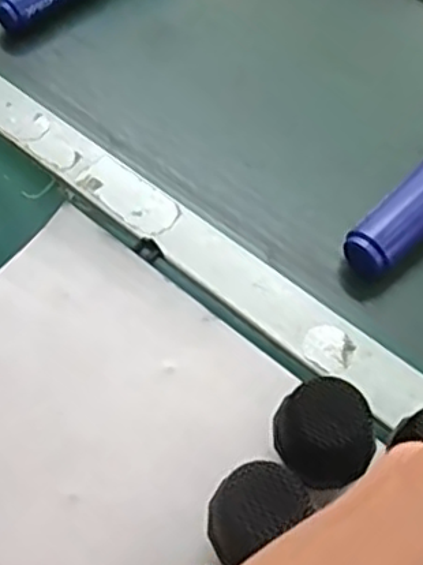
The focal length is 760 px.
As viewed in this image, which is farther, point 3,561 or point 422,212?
point 422,212

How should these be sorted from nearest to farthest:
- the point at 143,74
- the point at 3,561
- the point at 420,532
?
1. the point at 420,532
2. the point at 3,561
3. the point at 143,74

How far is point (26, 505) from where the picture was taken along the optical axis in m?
0.408

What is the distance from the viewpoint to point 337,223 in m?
0.524

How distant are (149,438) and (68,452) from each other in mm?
44

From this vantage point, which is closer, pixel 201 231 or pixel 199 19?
pixel 201 231

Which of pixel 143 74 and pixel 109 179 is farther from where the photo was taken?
pixel 143 74

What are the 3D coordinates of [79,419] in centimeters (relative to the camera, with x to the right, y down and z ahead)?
(-7.3, 7.4, 43.1)

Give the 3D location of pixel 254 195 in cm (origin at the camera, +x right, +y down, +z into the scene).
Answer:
(3.0, -6.1, 53.1)

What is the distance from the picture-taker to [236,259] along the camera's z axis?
0.485m

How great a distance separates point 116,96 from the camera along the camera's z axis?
56.4 centimetres

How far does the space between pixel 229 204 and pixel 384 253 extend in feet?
0.365

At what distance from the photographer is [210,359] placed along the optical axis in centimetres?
44.8

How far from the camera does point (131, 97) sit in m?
0.565

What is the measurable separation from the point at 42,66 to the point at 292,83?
201mm

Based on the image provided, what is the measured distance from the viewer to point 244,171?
544 mm

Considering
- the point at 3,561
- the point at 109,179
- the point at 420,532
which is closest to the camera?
the point at 420,532

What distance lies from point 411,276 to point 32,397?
0.244 m

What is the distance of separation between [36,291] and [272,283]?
0.146m

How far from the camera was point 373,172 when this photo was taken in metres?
0.547

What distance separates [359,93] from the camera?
59.2 centimetres

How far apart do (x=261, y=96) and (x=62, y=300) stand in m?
0.236

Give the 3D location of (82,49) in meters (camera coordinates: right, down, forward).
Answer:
(-0.104, -0.187, 0.589)
